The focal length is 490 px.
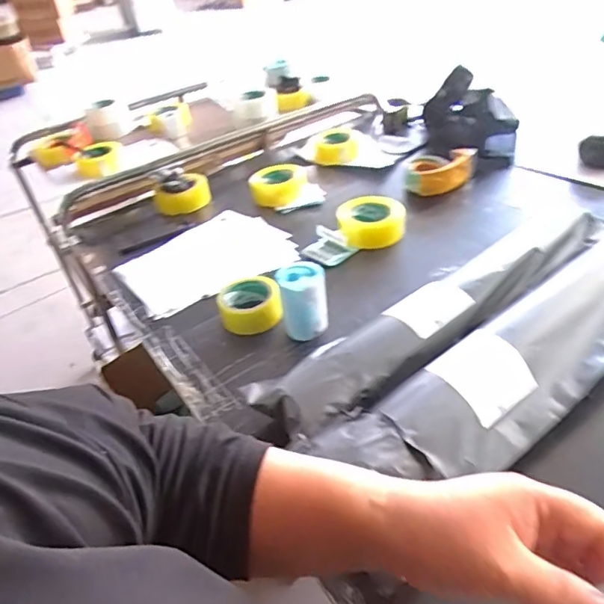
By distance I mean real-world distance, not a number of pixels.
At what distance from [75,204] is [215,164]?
0.376 metres

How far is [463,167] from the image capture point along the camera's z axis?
112.4cm

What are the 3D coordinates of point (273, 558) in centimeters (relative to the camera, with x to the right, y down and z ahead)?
(-1.9, 16.9, 32.7)

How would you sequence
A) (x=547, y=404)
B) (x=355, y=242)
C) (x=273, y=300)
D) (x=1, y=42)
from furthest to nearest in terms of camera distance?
(x=1, y=42) → (x=355, y=242) → (x=273, y=300) → (x=547, y=404)

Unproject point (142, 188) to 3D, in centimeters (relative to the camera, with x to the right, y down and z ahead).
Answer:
(-38.6, -27.4, 119.7)

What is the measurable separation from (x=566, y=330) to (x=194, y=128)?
1198mm

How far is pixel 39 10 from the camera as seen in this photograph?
6.540ft

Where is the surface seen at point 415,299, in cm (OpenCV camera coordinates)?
(17.1, -0.4, 74.2)

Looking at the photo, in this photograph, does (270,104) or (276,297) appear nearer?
(276,297)

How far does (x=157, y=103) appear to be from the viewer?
59.00 inches

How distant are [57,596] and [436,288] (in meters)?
0.654

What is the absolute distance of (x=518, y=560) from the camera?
258 millimetres

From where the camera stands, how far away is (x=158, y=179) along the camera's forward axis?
1.190 meters

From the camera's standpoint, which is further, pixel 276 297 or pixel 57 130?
pixel 57 130

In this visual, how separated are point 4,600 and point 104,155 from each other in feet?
4.066

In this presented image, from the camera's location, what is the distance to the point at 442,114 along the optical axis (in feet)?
4.441

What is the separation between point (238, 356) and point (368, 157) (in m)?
0.771

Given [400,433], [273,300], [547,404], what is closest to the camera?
[400,433]

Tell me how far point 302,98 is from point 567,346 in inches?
45.37

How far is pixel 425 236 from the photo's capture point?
3.454 ft

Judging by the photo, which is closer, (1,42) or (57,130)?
(57,130)

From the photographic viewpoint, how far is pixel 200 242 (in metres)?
1.072

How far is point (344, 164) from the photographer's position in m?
1.302
